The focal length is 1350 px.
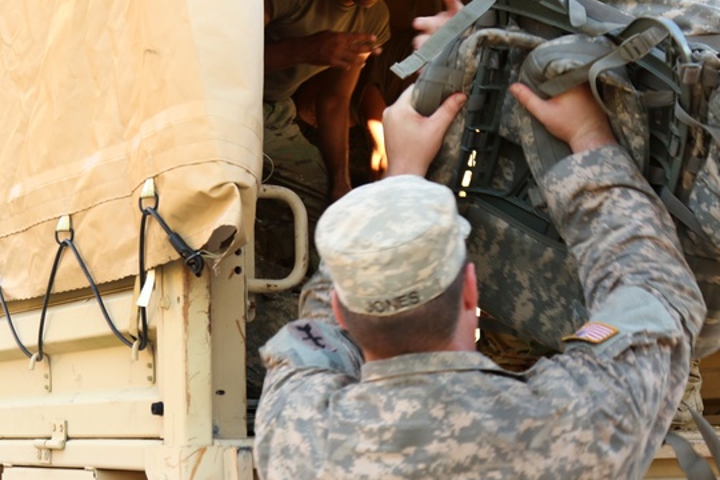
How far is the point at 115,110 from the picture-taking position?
2.84 m

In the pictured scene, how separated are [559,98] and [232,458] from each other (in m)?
0.88

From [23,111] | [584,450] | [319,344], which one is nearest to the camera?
[584,450]

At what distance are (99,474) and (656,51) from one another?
143cm

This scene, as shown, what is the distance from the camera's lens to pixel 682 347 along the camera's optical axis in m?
2.14

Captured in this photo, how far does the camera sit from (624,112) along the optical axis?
2.39 metres

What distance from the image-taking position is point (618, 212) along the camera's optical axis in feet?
7.45

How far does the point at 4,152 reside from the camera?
11.0 ft

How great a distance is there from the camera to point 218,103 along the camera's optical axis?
2.51 m

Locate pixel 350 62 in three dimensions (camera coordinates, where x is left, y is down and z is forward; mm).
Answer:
(32, -572, 4319)

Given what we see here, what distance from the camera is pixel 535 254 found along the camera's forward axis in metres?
2.61

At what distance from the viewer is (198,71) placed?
252cm

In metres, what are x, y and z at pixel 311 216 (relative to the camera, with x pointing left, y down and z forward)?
(0.15, -0.07, 4.19)

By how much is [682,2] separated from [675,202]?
35 centimetres

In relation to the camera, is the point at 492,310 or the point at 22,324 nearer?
the point at 492,310

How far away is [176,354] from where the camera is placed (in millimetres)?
2588

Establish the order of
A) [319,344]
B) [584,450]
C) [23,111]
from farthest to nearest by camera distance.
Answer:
[23,111], [319,344], [584,450]

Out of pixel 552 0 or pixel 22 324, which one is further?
pixel 22 324

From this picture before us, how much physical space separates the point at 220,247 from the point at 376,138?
8.46 feet

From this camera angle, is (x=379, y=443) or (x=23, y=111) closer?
(x=379, y=443)

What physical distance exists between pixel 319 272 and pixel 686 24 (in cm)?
81

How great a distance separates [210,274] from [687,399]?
117 centimetres

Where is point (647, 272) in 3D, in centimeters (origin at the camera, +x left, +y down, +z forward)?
(-46, 5, 218)
